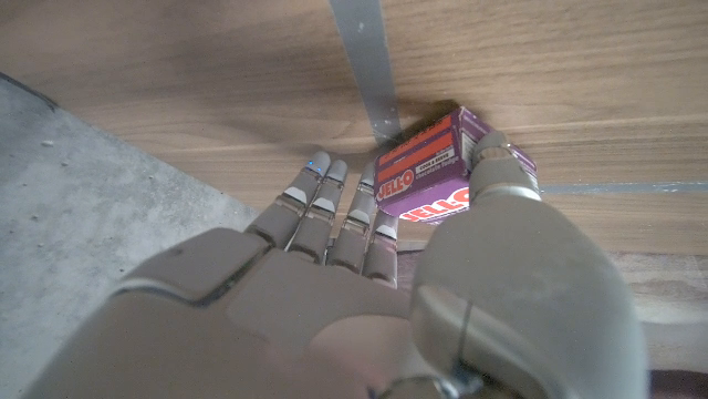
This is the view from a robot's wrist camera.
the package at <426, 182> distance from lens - 4.7 in.
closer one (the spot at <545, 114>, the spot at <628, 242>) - The spot at <545, 114>.
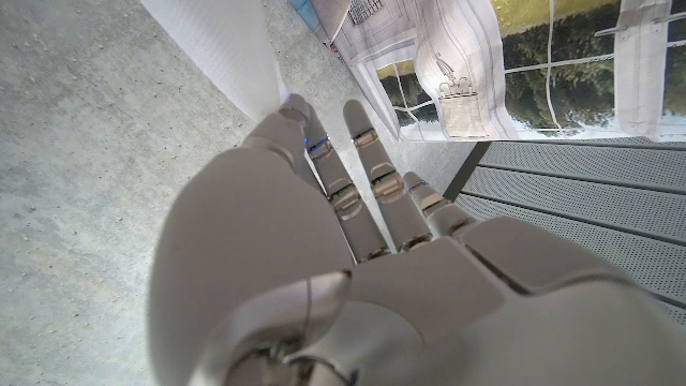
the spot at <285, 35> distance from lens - 28.5 in.
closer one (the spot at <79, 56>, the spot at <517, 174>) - The spot at <79, 56>.
